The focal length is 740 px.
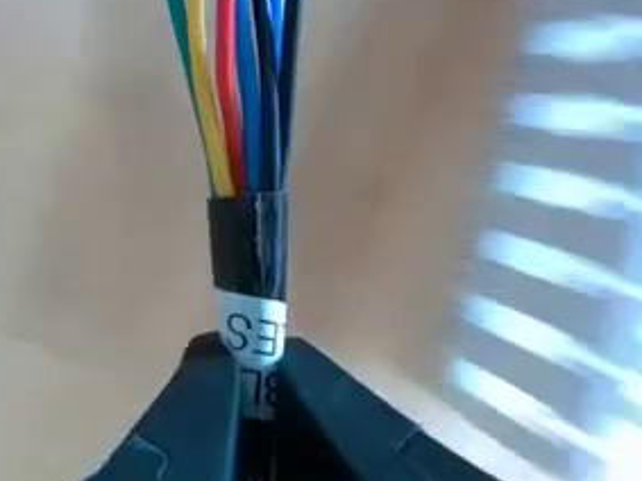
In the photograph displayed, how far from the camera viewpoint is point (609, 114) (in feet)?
0.575

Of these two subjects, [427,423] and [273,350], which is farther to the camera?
[427,423]

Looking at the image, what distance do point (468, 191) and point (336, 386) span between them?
88 millimetres

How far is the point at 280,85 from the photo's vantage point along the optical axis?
94mm

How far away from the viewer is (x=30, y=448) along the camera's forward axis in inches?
5.47

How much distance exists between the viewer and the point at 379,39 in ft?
0.490

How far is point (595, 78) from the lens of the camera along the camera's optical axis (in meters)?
0.172

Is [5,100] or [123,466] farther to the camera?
[5,100]

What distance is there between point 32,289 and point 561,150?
117 millimetres

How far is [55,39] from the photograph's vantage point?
124 millimetres

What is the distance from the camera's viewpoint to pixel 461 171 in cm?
16.4

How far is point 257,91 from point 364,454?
0.151 ft

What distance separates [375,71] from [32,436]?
3.94 inches

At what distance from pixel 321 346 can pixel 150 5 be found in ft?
0.256

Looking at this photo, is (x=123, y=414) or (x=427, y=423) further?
(x=427, y=423)

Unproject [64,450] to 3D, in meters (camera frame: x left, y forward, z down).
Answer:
(0.052, 0.142, 0.043)

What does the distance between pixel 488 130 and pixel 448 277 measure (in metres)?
0.033

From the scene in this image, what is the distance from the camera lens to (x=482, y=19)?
0.157 metres

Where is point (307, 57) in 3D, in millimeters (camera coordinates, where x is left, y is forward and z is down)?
(3, 144, -35)

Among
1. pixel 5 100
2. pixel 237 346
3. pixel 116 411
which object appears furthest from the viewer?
pixel 116 411

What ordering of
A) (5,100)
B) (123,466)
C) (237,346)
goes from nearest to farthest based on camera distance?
(123,466)
(237,346)
(5,100)

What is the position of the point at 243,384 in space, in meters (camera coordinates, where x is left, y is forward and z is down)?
(0.010, 0.088, 0.017)

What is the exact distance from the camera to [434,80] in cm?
15.6
